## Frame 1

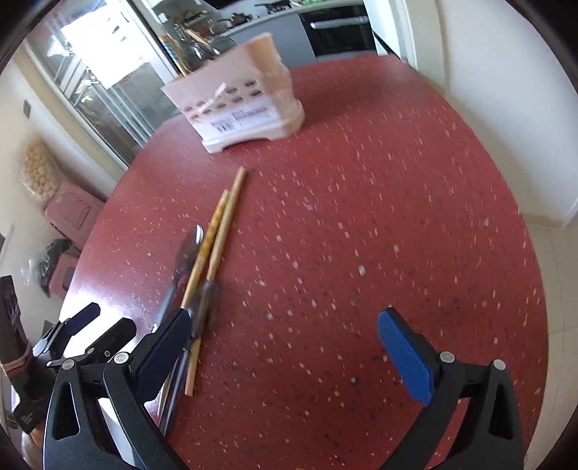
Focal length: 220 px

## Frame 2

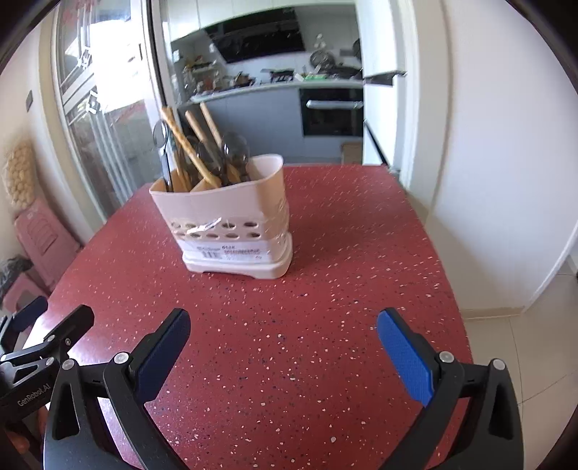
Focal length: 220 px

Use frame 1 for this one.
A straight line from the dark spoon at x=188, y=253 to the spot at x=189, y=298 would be 4.4 centimetres long.
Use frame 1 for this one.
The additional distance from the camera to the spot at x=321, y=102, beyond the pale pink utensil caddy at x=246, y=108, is 5.4 centimetres.
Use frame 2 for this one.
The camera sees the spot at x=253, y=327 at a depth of 23.0 centimetres.
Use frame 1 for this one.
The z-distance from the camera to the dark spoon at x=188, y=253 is 19.8 centimetres.
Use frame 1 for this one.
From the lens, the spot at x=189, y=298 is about 17.8 centimetres away.
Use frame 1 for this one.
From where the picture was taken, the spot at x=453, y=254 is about 12.1 centimetres away.
